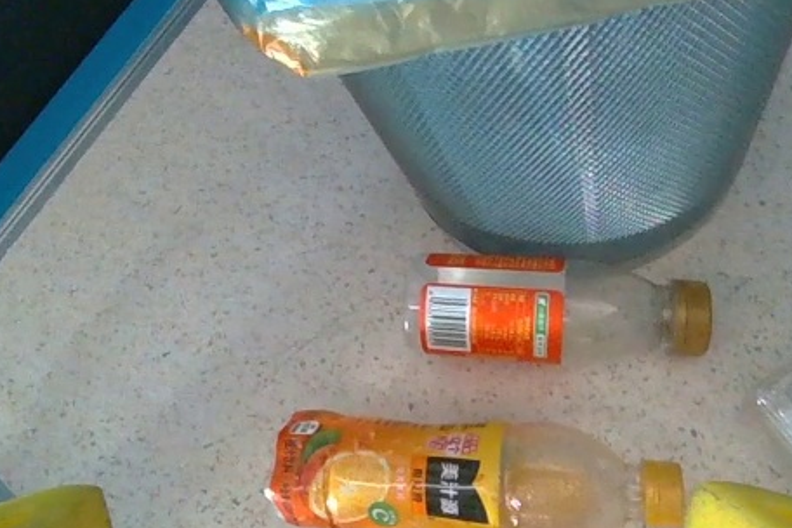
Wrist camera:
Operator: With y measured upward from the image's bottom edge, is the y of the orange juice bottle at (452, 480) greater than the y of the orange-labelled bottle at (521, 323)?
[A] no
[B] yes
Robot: [A] no
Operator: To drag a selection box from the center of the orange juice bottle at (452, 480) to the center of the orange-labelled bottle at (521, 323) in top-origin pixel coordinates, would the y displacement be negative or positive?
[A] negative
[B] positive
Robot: [A] negative
